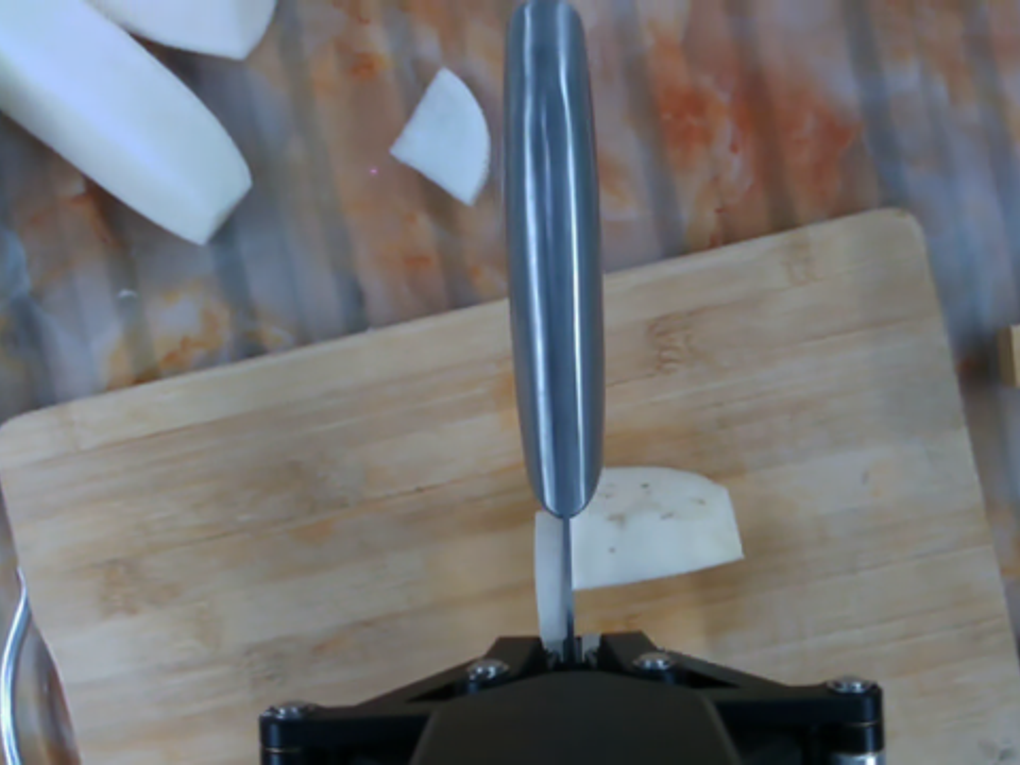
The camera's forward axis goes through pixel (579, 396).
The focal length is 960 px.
where is the small white radish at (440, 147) relative to the camera? answer as x, y, z in cm, using x forward, y left, z up.
(34.6, 5.0, 9.0)
